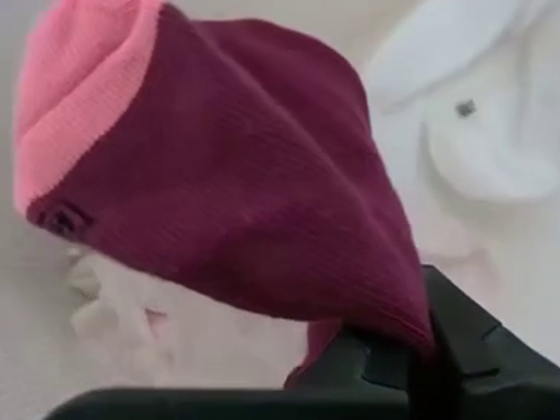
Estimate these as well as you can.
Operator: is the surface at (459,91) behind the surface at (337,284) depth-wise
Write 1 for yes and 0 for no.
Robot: 1
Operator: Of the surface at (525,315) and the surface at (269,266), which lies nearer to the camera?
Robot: Should be the surface at (269,266).
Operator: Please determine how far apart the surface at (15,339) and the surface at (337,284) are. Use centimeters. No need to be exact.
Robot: Just about 24 centimetres.
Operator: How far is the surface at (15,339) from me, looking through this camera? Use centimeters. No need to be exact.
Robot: 26 centimetres.
